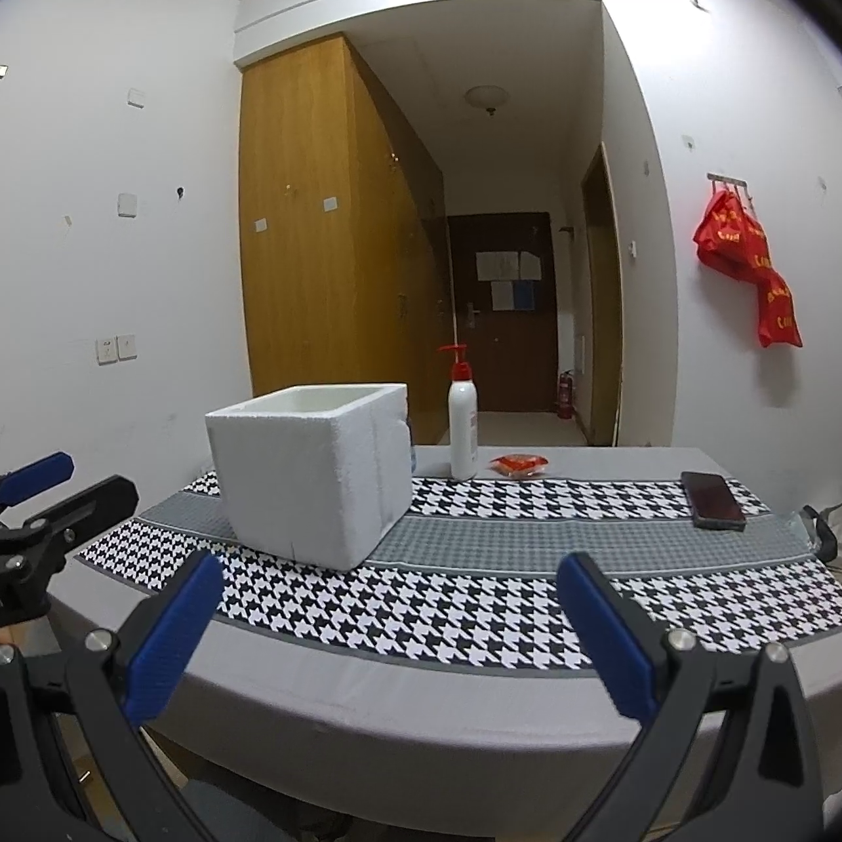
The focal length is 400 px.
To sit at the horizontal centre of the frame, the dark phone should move left.
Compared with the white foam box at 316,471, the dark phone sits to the right in the photo.
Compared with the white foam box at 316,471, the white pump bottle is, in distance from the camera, farther.
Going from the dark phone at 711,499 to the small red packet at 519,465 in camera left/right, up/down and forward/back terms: 23.5 cm to the left, 4.1 cm up and 17.3 cm forward.
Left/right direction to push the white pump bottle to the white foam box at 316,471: left.
